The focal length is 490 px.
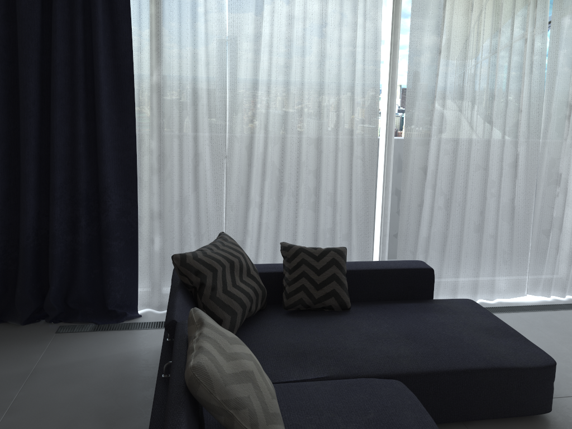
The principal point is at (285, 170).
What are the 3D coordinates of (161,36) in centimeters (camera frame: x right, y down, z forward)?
(-82, -88, 324)

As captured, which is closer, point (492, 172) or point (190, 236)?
point (190, 236)

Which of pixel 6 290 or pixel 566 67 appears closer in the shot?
pixel 6 290

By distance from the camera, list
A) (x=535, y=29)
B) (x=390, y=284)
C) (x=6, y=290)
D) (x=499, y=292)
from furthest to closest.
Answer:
(x=499, y=292), (x=535, y=29), (x=6, y=290), (x=390, y=284)

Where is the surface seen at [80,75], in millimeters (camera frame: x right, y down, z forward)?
(-1314, -605, 3151)

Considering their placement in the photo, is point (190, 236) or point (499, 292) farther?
point (499, 292)

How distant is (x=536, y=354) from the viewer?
246 cm

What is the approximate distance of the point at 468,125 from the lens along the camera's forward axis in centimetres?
369

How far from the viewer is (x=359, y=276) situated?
304 centimetres

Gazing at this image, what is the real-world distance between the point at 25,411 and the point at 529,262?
357 centimetres

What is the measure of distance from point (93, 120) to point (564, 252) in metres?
3.73

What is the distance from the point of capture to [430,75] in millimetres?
3557

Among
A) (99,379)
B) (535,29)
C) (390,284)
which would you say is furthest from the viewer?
(535,29)

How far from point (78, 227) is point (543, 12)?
144 inches

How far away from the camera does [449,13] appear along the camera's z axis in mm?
3550

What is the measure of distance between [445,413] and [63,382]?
1.94m

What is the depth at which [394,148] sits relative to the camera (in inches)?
151

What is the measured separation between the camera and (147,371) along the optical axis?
2.75 meters

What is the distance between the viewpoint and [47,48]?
3166mm

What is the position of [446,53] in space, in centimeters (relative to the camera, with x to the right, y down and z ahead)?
(116, -85, 358)

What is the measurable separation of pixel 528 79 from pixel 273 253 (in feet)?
7.58

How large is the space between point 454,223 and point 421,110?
911 millimetres

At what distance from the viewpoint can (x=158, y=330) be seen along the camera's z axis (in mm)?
3239
